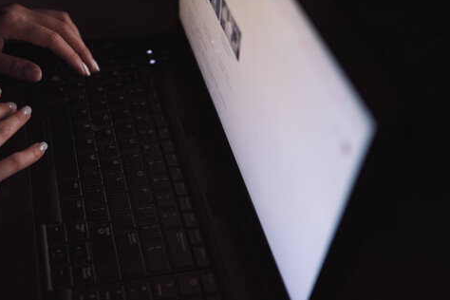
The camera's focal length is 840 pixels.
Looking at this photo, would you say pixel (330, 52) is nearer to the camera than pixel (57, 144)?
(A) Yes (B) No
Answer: (A)
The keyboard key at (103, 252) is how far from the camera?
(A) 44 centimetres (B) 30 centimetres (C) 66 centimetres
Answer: (C)
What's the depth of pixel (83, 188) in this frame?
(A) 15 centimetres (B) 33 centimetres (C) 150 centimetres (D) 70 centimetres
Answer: (D)
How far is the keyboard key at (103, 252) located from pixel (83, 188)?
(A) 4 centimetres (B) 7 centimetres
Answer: (B)
